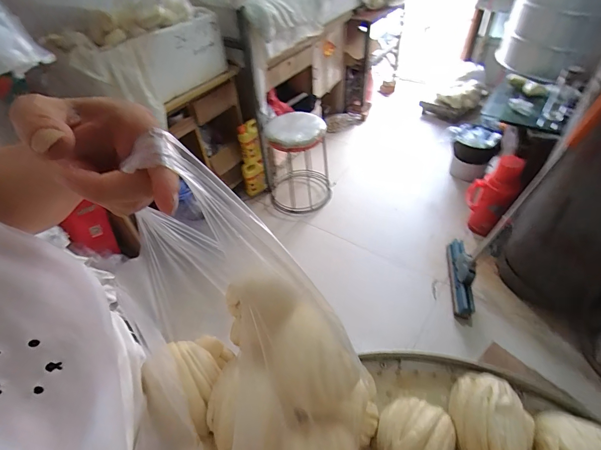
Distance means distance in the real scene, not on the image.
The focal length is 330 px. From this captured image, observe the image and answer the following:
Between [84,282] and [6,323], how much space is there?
2.63 inches

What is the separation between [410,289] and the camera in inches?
59.98

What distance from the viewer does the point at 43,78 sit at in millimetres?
1076

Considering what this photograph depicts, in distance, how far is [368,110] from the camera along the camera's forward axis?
2.312m

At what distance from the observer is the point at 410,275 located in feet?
5.039

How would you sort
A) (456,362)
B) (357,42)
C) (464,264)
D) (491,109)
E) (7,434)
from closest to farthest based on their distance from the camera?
(7,434) → (456,362) → (464,264) → (491,109) → (357,42)

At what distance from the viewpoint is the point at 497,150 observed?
5.932 feet

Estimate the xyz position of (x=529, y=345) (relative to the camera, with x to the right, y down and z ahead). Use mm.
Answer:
(863, 454, 1260)

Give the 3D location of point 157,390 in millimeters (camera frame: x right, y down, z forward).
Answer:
(-151, 175, 354)

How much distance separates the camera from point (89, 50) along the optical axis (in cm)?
106.6

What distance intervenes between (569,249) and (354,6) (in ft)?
5.613

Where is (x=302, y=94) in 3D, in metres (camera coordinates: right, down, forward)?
(0.014, -0.787, 2.021)

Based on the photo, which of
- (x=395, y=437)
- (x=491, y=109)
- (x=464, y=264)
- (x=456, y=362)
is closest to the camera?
(x=395, y=437)

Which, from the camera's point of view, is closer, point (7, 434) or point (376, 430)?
point (7, 434)

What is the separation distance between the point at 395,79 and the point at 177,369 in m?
2.614

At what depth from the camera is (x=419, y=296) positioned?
1497 mm

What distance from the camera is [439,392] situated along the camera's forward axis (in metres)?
0.467

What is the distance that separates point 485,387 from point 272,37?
140.1 cm

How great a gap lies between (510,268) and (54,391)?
1.573m

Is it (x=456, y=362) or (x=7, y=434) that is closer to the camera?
(x=7, y=434)

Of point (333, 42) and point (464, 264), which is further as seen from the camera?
point (333, 42)

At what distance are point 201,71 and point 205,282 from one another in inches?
50.01

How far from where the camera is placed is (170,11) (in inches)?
47.42
